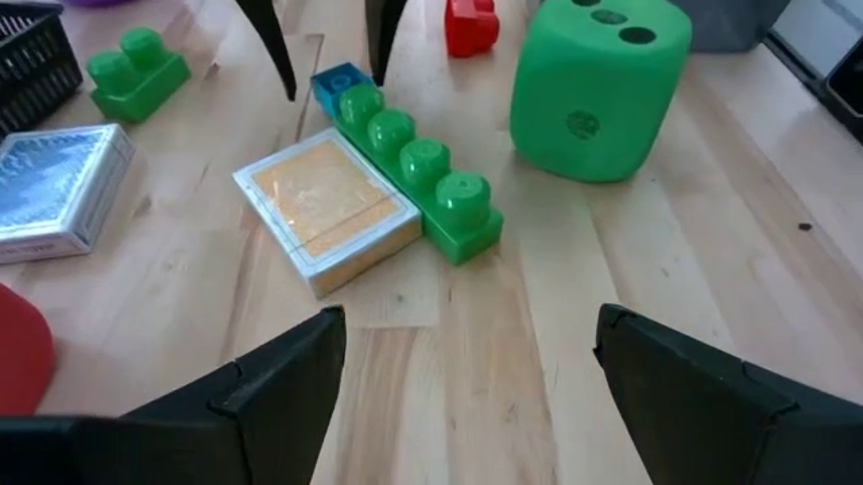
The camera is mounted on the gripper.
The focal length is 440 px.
For the orange picture card to get to the blue-backed card pack, it must be dragged across the image to the left.
With the long green brick at (451,193) as the reference, the blue-backed card pack lies to the left in the picture.
